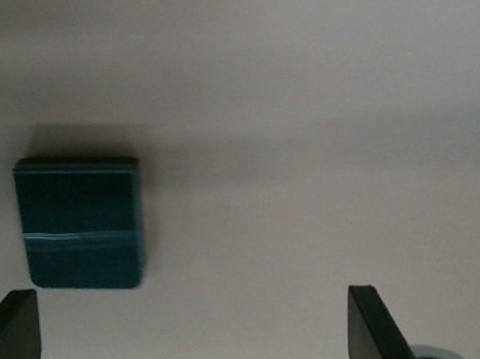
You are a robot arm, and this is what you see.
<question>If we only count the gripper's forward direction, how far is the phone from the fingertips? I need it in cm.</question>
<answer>Around 13.9 cm forward.</answer>
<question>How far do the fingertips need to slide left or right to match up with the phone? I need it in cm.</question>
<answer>Just about 7.4 cm left.</answer>
